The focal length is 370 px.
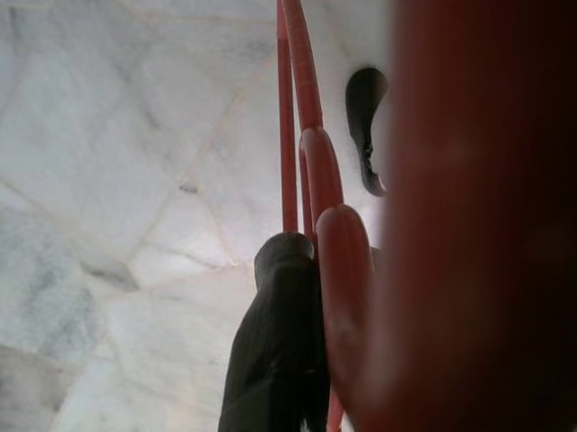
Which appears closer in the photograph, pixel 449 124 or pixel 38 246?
pixel 449 124

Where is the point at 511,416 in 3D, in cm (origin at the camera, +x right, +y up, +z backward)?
(4.6, -4.1, -7.5)

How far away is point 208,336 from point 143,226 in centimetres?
25.5

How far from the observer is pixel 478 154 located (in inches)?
4.01

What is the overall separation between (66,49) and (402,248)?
69.7cm

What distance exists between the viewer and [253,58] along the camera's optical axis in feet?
1.86

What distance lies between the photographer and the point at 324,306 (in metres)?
0.08

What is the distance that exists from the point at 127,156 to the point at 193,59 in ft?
0.67

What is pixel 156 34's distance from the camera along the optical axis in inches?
22.59

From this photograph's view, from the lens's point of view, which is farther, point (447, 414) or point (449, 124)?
point (449, 124)

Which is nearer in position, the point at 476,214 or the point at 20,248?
the point at 476,214

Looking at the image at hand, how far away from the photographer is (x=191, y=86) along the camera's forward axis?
591 millimetres

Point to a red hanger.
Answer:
(302, 89)

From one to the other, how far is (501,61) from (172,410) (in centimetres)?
91.4

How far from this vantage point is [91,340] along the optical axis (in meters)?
0.78

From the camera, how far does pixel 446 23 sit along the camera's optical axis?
0.12 metres

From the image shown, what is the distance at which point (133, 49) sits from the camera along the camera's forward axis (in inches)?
23.02

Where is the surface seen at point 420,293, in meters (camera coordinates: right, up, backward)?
(0.033, -0.019, -0.091)
